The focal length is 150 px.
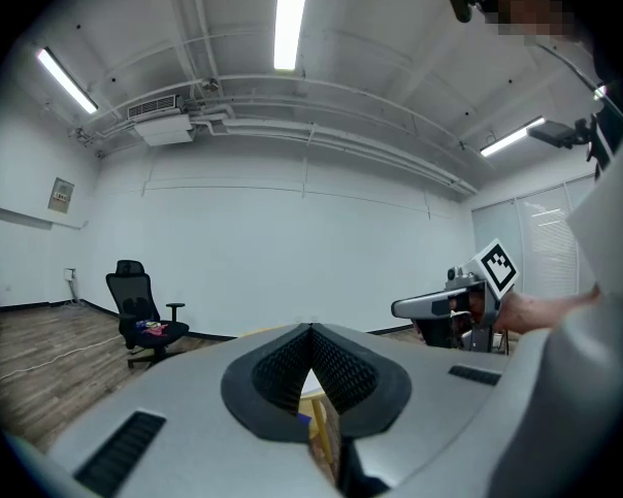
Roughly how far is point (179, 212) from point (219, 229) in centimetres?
69.3

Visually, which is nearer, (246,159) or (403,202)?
(246,159)

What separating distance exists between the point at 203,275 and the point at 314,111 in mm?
2903

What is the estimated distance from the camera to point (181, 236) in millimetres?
1782

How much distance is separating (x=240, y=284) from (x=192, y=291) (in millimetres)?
702

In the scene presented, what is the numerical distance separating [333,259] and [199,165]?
248.8 centimetres

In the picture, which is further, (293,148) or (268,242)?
(293,148)

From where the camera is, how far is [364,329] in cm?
216.2

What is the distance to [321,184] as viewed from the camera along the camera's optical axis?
225.4cm

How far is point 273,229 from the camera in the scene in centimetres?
204.4

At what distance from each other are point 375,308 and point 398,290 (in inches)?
20.17

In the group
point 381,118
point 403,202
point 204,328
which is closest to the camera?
point 204,328

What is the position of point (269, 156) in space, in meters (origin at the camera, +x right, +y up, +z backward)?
(-0.634, 1.428, -2.151)

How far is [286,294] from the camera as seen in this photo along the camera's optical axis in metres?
1.99

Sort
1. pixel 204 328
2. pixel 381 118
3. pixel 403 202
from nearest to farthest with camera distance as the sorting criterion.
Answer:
pixel 204 328 < pixel 381 118 < pixel 403 202

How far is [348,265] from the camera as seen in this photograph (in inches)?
86.33

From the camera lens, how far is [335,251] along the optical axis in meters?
2.18

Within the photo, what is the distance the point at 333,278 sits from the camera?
2133 mm

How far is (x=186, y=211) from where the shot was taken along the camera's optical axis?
1.83 meters

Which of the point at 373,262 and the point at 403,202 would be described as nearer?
the point at 373,262

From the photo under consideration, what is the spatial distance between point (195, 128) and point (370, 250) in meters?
3.22

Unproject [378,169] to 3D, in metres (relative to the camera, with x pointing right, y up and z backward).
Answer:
(1.192, 1.427, -2.516)

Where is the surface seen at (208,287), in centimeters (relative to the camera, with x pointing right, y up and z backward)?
(-134.9, -50.1, -180.0)
